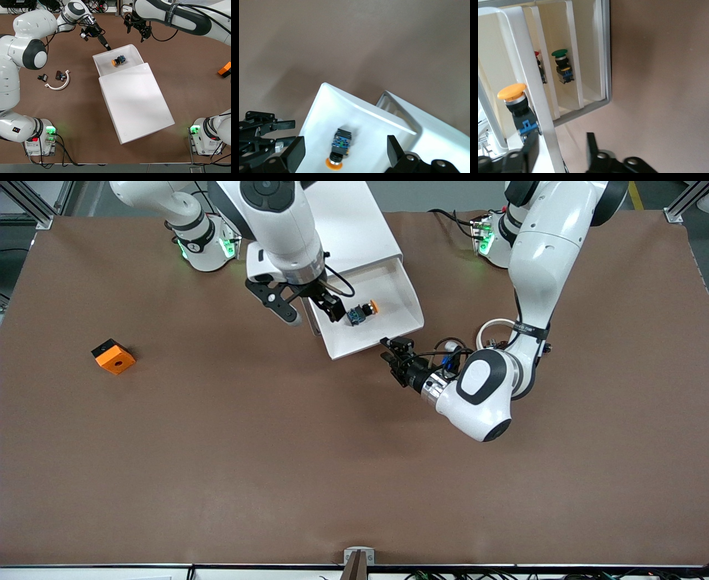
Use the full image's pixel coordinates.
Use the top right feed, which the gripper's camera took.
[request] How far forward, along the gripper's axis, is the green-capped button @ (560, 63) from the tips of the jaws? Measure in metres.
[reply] About 0.246 metres along the axis.
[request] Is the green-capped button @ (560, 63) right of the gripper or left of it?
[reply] Confirmed: left.
